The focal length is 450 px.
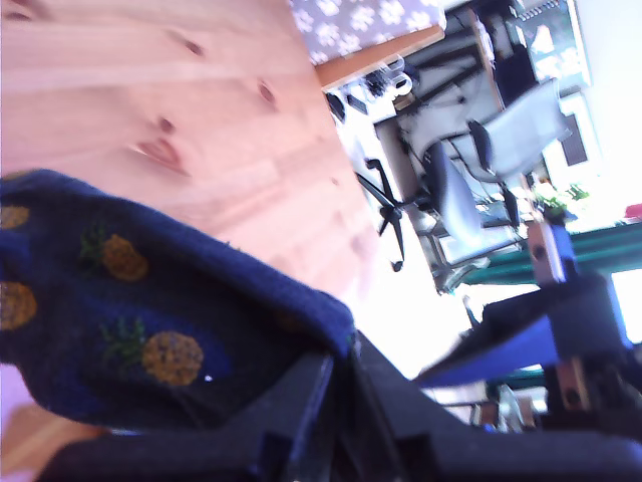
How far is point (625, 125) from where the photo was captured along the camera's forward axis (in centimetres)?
261.0

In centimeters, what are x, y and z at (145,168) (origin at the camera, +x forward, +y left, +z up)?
(35.3, 14.1, 6.1)

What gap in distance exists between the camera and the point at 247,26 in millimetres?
529

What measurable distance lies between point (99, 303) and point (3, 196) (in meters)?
0.058

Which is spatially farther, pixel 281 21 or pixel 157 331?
pixel 281 21

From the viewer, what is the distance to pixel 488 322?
0.200m

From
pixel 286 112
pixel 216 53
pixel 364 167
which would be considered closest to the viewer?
pixel 216 53

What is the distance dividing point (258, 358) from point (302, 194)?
42.4 cm

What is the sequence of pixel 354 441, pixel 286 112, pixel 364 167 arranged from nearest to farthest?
pixel 354 441 → pixel 286 112 → pixel 364 167

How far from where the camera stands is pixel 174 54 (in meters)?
0.411

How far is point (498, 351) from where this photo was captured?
0.159 meters

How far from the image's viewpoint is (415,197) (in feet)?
7.934

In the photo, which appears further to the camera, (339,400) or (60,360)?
(60,360)

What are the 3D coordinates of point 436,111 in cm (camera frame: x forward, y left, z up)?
(296.1, -70.9, 87.5)

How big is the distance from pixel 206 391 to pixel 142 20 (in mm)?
370

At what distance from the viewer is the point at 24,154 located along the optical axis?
276 millimetres

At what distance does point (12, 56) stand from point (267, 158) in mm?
252

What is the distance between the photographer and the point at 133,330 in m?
0.135

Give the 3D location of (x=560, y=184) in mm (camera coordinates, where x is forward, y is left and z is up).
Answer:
(2830, -1441, 386)

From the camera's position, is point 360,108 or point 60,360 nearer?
point 60,360

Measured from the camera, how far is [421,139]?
3039 mm

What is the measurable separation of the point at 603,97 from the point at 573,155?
345 mm

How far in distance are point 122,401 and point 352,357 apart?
72 mm
